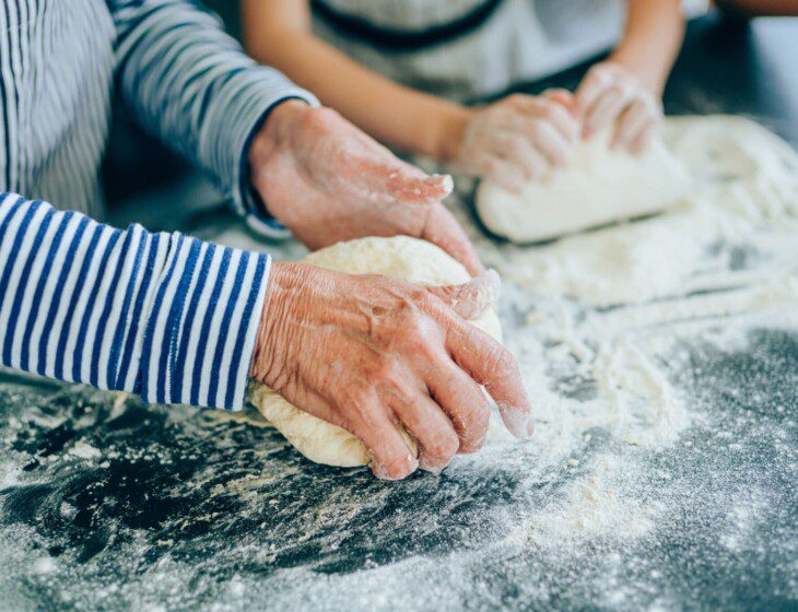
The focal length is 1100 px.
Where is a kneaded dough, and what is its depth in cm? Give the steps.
Pixel: (363, 262)
Endpoints: (297, 448), (420, 240)
Size in the image = sqrt((420 - 297)^2 + (448 - 240)^2) = 242 px
Real size: about 14.5 cm
Distance = focal length * real size / size in the image = 1100 * 14.5 / 242 = 65.9 cm
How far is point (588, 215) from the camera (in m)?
0.84
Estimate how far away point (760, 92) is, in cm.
97.9
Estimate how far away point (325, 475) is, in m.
0.62
